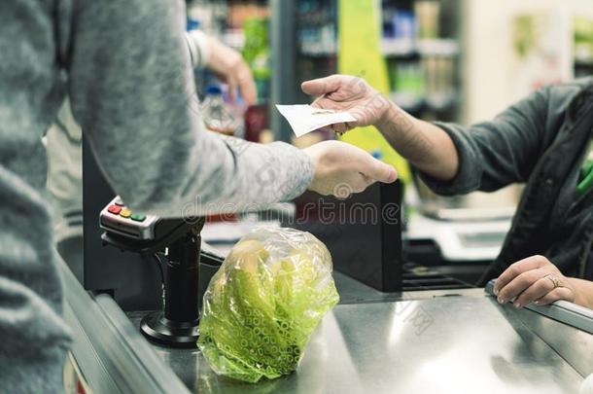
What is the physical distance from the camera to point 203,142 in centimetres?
81

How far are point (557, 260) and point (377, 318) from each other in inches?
27.3

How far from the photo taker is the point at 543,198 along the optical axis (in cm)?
189

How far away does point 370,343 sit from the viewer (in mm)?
1182

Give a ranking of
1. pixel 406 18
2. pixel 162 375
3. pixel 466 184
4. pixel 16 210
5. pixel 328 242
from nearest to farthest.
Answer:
pixel 16 210, pixel 162 375, pixel 328 242, pixel 466 184, pixel 406 18

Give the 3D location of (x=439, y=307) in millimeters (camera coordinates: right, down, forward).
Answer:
(269, 208, 1356)

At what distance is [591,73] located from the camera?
5090 millimetres

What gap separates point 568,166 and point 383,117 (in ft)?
1.63

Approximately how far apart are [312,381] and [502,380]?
277 mm

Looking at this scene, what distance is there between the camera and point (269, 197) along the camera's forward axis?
2.98ft

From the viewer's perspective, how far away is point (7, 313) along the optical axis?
2.40 feet

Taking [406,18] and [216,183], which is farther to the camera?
[406,18]

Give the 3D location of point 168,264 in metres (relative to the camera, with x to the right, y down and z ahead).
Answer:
(-0.21, 0.11, 1.20)

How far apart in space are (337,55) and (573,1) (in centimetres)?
179

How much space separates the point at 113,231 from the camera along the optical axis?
1.16 m

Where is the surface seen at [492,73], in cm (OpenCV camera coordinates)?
(129, -82, 477)

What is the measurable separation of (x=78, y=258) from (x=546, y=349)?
88 centimetres

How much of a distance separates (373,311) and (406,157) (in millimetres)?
729

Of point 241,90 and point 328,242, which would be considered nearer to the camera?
point 241,90

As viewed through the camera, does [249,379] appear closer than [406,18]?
Yes

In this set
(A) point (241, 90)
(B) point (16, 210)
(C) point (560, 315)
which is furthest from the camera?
(A) point (241, 90)

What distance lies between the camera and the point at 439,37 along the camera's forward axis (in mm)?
4996

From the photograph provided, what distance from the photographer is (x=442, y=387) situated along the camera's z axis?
1.02 m
